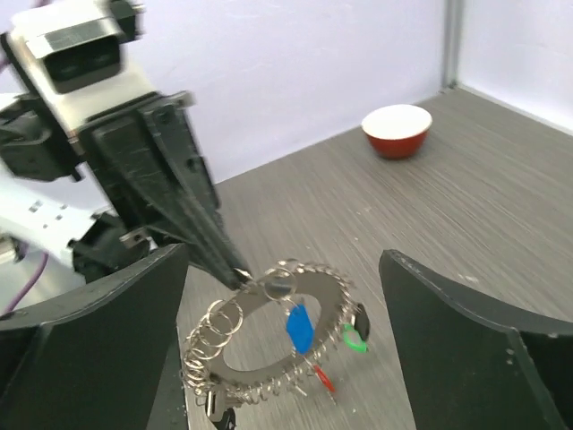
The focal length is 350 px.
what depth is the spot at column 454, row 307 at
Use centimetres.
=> Somewhere near 8.5 centimeters.
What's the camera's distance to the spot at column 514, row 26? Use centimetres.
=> Maybe 64.0 centimeters.
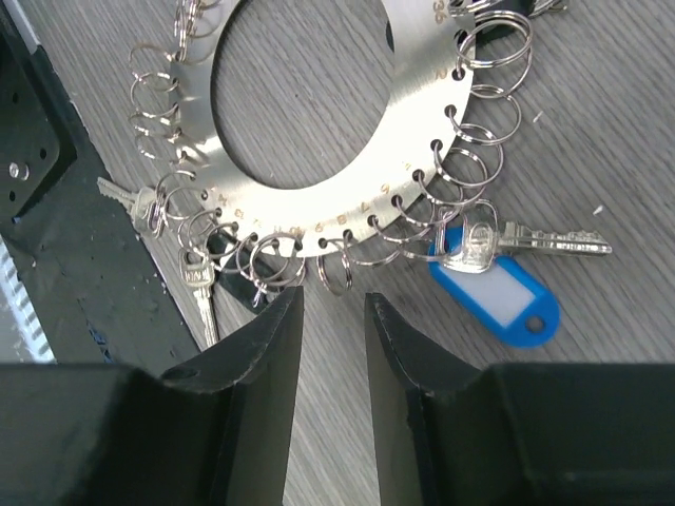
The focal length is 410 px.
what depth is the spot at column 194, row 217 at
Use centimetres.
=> Somewhere near 19.1 centimeters.
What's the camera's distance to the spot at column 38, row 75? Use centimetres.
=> Maybe 23.3 centimeters.
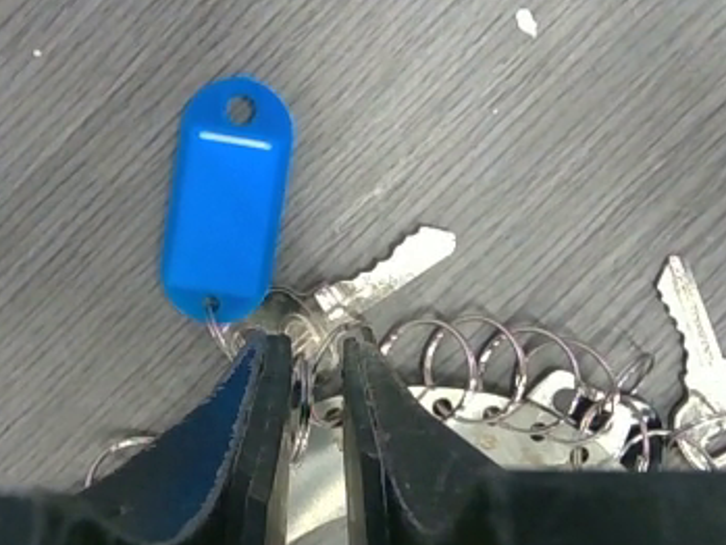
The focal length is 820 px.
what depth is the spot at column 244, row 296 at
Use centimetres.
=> Somewhere near 15.7 centimeters.
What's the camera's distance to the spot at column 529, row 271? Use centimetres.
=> Maybe 17.6 centimeters.
